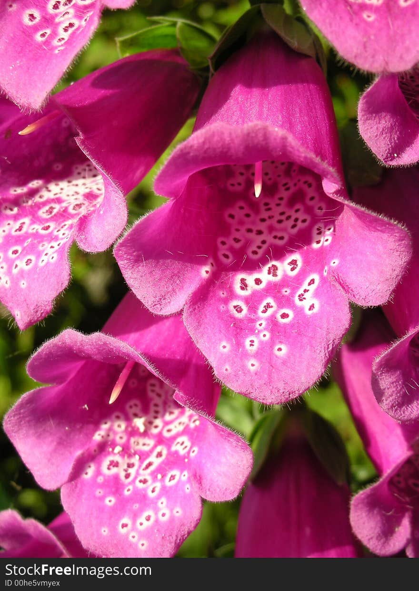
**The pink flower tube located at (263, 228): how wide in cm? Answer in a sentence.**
The width across the pink flower tube located at (263, 228) works out to 3.1cm.

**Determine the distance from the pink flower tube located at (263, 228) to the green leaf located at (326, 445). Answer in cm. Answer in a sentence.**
Between the pink flower tube located at (263, 228) and the green leaf located at (326, 445), the distance is 3.5cm.

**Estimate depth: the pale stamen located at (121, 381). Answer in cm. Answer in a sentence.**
Seen from the camera, the pale stamen located at (121, 381) lies at a depth of 11.7cm.

